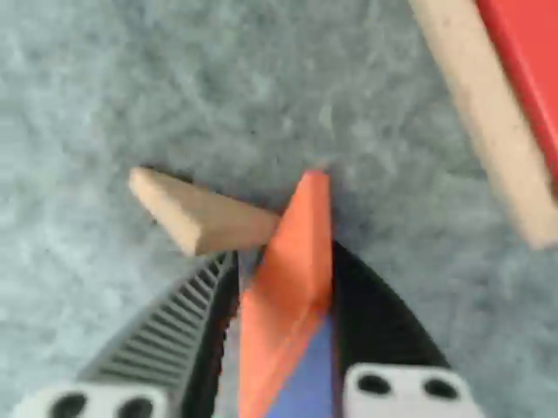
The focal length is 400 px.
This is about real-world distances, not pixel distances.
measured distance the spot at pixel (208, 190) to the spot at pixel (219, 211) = 0.9 centimeters
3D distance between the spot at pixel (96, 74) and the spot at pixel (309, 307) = 7.7 centimeters
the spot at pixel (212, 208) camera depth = 10.2 centimeters
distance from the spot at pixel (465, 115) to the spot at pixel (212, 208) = 6.7 centimeters
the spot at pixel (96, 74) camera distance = 9.6 centimeters
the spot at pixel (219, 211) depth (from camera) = 10.2 centimeters
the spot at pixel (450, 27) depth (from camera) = 8.9 centimeters
